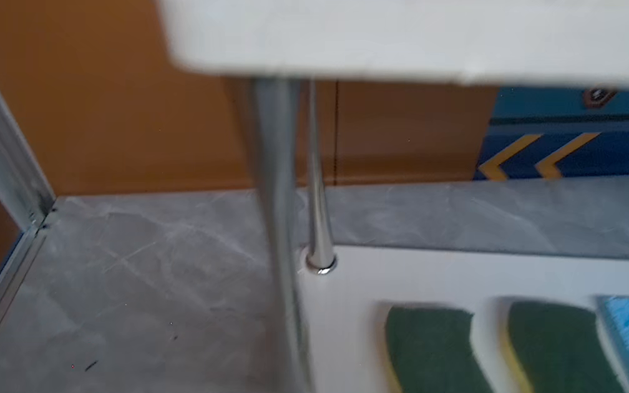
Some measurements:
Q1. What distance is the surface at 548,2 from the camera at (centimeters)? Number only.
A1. 7

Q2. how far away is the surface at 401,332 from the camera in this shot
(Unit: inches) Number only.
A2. 12

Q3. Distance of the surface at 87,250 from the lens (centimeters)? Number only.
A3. 51

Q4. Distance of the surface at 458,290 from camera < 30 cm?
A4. no

